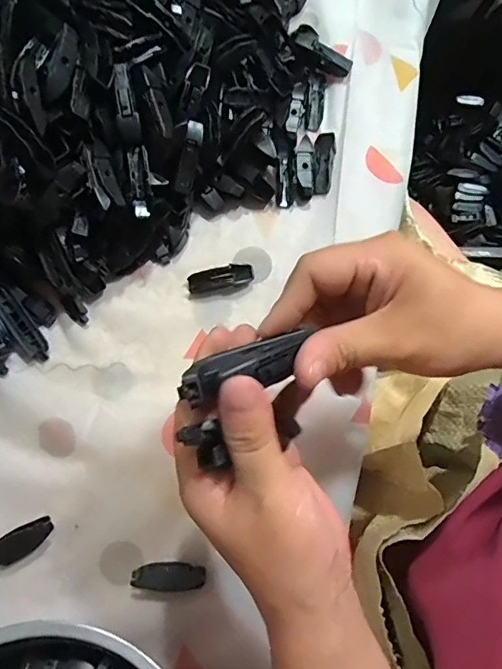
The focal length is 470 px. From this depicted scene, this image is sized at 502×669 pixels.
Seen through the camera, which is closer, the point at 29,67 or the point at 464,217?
the point at 29,67

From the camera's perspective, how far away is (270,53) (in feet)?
1.329

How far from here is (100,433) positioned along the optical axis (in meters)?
0.353

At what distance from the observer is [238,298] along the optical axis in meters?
0.382

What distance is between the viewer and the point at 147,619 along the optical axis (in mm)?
324

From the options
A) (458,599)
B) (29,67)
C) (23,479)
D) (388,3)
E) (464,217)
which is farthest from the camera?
(464,217)

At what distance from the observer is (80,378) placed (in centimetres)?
36.7

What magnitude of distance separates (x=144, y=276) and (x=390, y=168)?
226mm

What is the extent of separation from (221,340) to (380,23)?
378mm

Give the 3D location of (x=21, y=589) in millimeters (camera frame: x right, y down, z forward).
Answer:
(-165, 184, 335)

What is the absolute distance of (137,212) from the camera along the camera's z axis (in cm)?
34.7

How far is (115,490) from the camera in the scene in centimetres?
34.6

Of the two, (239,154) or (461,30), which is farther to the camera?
(461,30)

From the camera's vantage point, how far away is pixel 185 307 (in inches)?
15.00

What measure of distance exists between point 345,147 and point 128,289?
21.9 centimetres

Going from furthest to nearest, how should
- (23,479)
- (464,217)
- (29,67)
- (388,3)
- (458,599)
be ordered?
(464,217), (388,3), (23,479), (29,67), (458,599)

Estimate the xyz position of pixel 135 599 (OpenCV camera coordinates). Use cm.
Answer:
(-8.1, 18.8, 32.9)

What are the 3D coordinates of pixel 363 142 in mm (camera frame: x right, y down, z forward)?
(96, -163, 396)

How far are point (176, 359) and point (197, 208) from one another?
131 millimetres

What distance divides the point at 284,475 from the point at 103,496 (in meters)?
0.209

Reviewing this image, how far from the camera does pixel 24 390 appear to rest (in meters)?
0.363

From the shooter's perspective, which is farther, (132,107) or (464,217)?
(464,217)

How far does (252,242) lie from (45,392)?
0.205m
